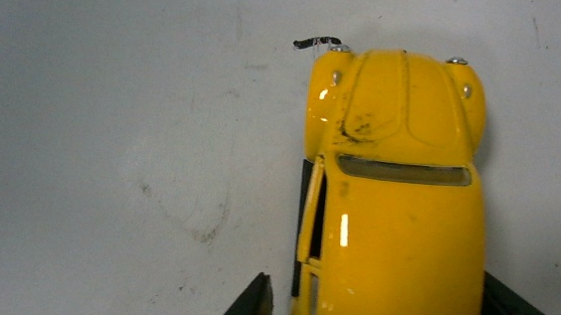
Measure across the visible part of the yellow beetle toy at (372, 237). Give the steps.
Real span ≈ 3.9 cm
Endpoints: (299, 232), (484, 246)
Span in pixels = √((484 − 299)² + (246 − 232)²) = 186 px
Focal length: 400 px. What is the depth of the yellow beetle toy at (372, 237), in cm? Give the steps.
Distance = focal length × real span ÷ span in pixels = 400 × 3.9 ÷ 186 = 8.4 cm
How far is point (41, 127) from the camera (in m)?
0.121
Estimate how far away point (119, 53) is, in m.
0.125
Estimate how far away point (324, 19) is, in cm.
12.8
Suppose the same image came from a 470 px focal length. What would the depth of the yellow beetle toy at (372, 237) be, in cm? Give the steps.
Distance = focal length × real span ÷ span in pixels = 470 × 3.9 ÷ 186 = 9.9 cm
